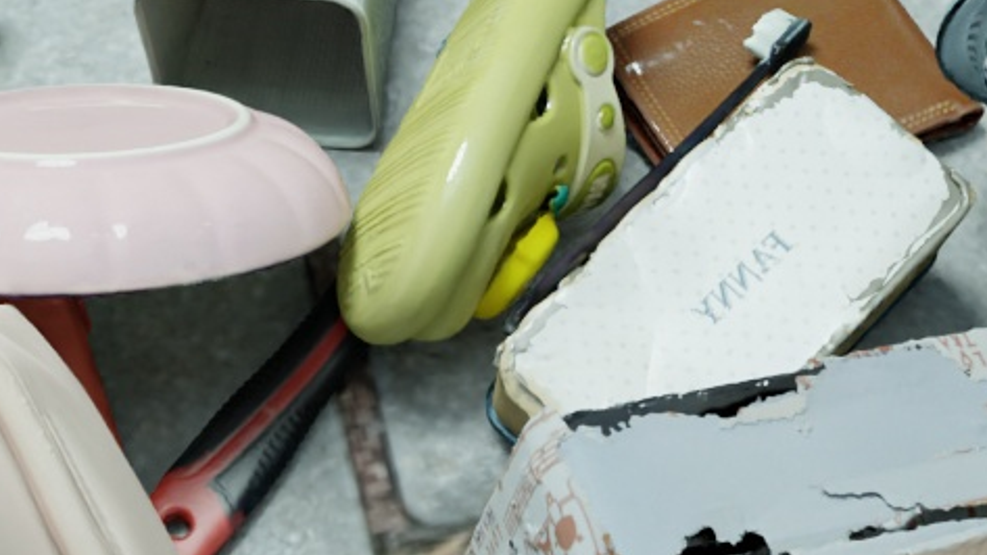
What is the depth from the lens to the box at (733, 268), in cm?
66.9
